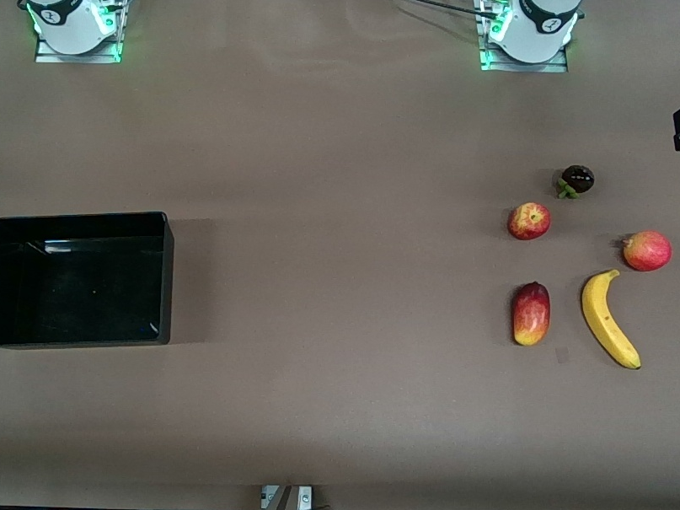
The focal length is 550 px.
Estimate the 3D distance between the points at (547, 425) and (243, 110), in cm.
87.9
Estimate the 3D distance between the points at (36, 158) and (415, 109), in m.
0.83
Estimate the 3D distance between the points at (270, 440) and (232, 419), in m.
0.08
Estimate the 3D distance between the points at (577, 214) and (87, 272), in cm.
100.6
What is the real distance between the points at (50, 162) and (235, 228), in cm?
42.8
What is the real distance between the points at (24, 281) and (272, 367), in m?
0.52
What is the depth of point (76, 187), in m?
1.16
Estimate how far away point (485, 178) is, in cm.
116.5
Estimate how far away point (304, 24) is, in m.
1.28
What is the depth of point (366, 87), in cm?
123.7
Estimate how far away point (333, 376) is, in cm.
103.0
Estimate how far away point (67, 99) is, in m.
1.23
